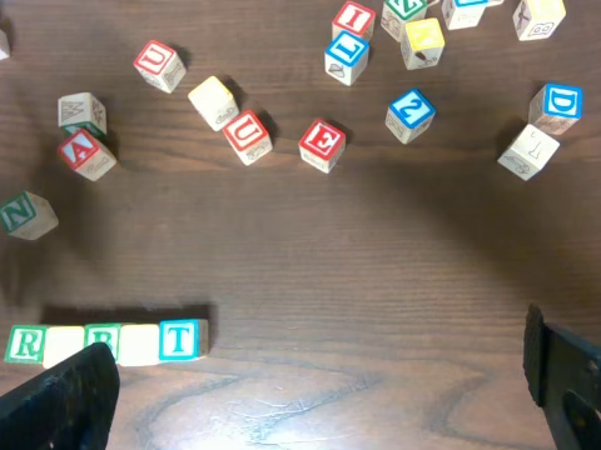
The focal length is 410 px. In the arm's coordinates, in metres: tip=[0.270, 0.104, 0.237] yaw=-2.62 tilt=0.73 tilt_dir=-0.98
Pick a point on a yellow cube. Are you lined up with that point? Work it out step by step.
Yellow cube: at (64, 336)
Where the gripper would land if lowered vertically: (331, 354)
Error right in the picture ≈ -0.207 m
Error up in the picture ≈ 0.012 m
Picture right, in the arm's axes = (cos(yaw), sin(yaw)) = (cos(-2.62), sin(-2.62)) = (-0.867, -0.498)
Picture up, in the arm's axes = (-sin(yaw), cos(yaw)) = (0.498, -0.867)
Move = error right * picture right + error up * picture up = -0.207 * (-0.867, -0.498) + 0.012 * (0.498, -0.867) = (0.185, 0.093) m
Goal = tip + move = (0.270, 0.104) + (0.185, 0.093) = (0.455, 0.197) m
Length of the move = sqrt(0.185^2 + 0.093^2) = 0.207 m
Lined up (within 0.02 m)? 0.207 >= 0.02, so no
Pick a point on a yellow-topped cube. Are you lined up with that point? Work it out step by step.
Yellow-topped cube: at (421, 45)
Where the gripper would land if lowered vertically: (331, 354)
Error right in the picture ≈ 0.083 m
Error up in the picture ≈ 0.265 m
Picture right, in the arm's axes = (cos(yaw), sin(yaw)) = (cos(-2.62), sin(-2.62)) = (-0.867, -0.498)
Picture up, in the arm's axes = (-sin(yaw), cos(yaw)) = (0.498, -0.867)
Move = error right * picture right + error up * picture up = 0.083 * (-0.867, -0.498) + 0.265 * (0.498, -0.867) = (0.060, -0.271) m
Goal = tip + move = (0.270, 0.104) + (0.060, -0.271) = (0.330, -0.167) m
Length of the move = sqrt(0.060^2 + (-0.271)^2) = 0.278 m
Lined up (within 0.02 m)? 0.278 >= 0.02, so no
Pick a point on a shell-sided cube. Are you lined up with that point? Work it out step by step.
Shell-sided cube: at (557, 104)
Where the gripper would land if lowered vertically: (331, 354)
Error right in the picture ≈ 0.193 m
Error up in the picture ≈ 0.204 m
Picture right, in the arm's axes = (cos(yaw), sin(yaw)) = (cos(-2.62), sin(-2.62)) = (-0.867, -0.498)
Picture up, in the arm's axes = (-sin(yaw), cos(yaw)) = (0.498, -0.867)
Move = error right * picture right + error up * picture up = 0.193 * (-0.867, -0.498) + 0.204 * (0.498, -0.867) = (-0.066, -0.273) m
Goal = tip + move = (0.270, 0.104) + (-0.066, -0.273) = (0.204, -0.169) m
Length of the move = sqrt((-0.066)^2 + (-0.273)^2) = 0.281 m
Lined up (within 0.02 m)? 0.281 >= 0.02, so no
